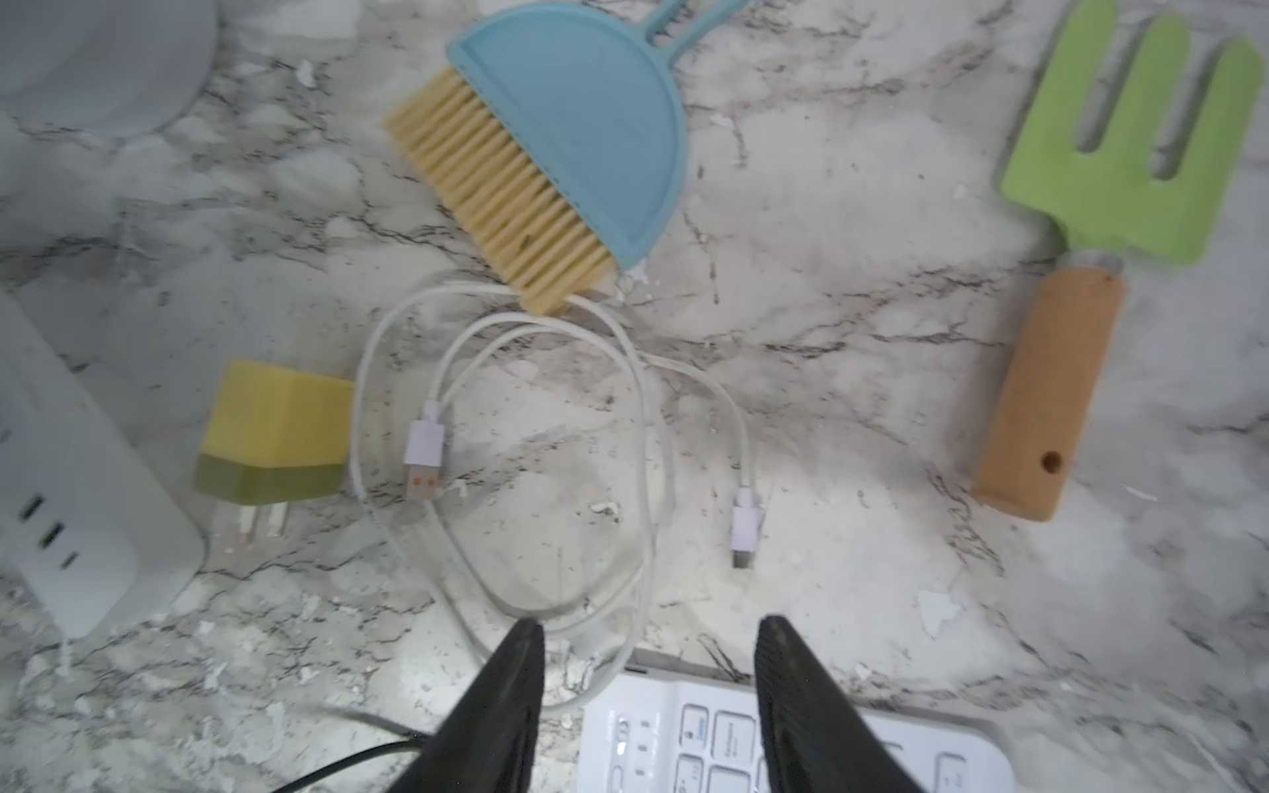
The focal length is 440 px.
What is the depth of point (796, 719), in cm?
7.3
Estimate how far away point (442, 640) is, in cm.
17.9
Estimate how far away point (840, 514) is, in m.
0.17
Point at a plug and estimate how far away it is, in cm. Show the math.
Pixel: (425, 447)
Edge pixels: (420, 501), (427, 402)
Apparent span = √((427 - 420)² + (501 - 402)²) = 99 px
Real span ≈ 3.7 cm
Distance from the camera = focal length · real span / apparent span = 440 · 3.7 / 99 = 16.4 cm
